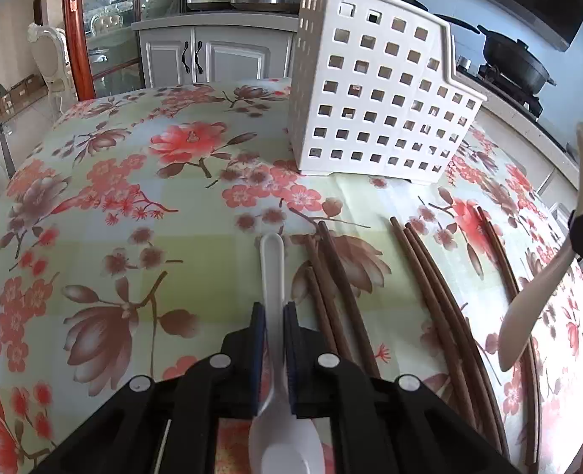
Q1. Say which is nearer to the lens: the white perforated basket at (377, 96) or point (104, 81).
A1. The white perforated basket at (377, 96).

Q2. What's the distance to the floral tablecloth at (115, 206) from the camera position?
A2. 16.2 centimeters.

Q3. The floral tablecloth at (115, 206) to the white perforated basket at (377, 96), how far?
A3. 20.4 centimeters.

Q4. Which is farther out, point (369, 209) or point (176, 299)?
A4. Point (369, 209).

Q5. Checking: how far is point (80, 154) from my camera right now?
A5. 19.7 centimeters.

Q6. Could you tell me how far apart point (369, 209) and point (104, 81) really are?
A6. 135.7 centimeters.

